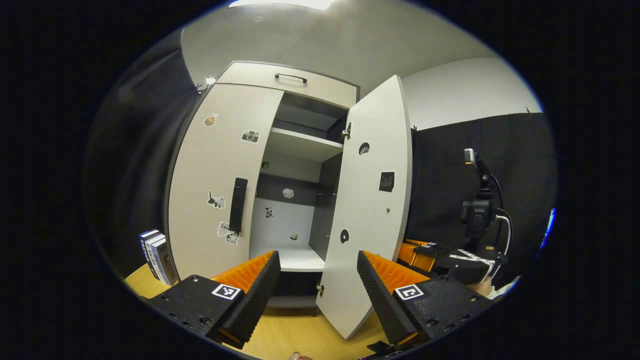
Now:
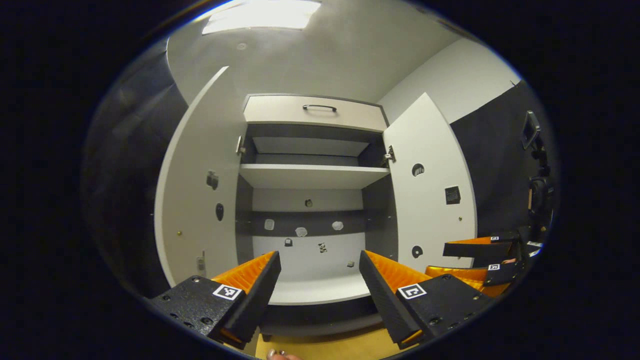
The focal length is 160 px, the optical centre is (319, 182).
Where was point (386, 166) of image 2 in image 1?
[342, 142]
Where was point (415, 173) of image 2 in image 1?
[361, 151]
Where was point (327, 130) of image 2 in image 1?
[293, 98]
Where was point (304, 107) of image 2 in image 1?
[276, 75]
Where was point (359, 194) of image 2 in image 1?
[318, 167]
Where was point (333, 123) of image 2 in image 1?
[299, 92]
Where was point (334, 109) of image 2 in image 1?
[304, 80]
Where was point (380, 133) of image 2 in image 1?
[346, 110]
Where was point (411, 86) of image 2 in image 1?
[416, 81]
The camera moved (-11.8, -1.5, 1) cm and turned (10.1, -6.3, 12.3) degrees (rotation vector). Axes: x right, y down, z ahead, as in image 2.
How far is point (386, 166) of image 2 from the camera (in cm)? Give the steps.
Match in image 1: (342, 142)
Lens distortion: too large to triangulate
Depth ≈ 51.7 cm
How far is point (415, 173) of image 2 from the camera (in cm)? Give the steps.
Match in image 1: (361, 151)
Lens distortion: too large to triangulate
Depth ≈ 35.9 cm
